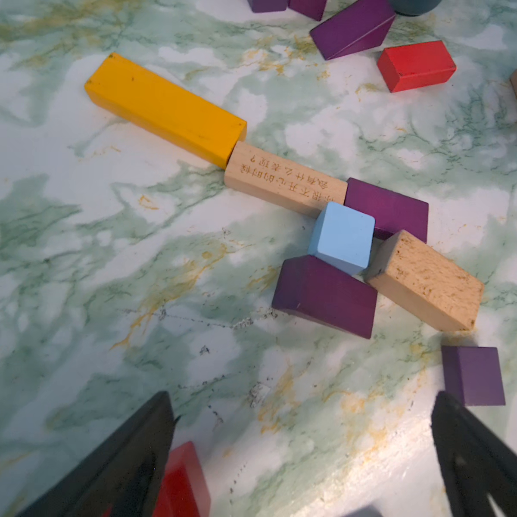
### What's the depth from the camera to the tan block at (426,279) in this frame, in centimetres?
16.7 cm.

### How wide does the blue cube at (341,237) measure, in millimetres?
34 mm.

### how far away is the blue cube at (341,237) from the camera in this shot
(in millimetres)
162 mm.

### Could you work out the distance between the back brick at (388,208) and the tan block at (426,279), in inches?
2.0 in.

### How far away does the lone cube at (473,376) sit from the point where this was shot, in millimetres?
173 mm.

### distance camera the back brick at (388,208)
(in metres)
0.193 m.

